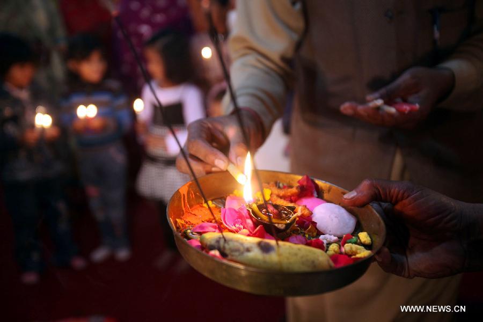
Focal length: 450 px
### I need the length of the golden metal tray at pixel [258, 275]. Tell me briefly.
0.246 metres end to end.

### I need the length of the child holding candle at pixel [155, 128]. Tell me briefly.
0.901 metres end to end.

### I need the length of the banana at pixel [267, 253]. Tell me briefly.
0.166 metres end to end.

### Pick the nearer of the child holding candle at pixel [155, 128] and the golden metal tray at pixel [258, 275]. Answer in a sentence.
The golden metal tray is nearer the lens.

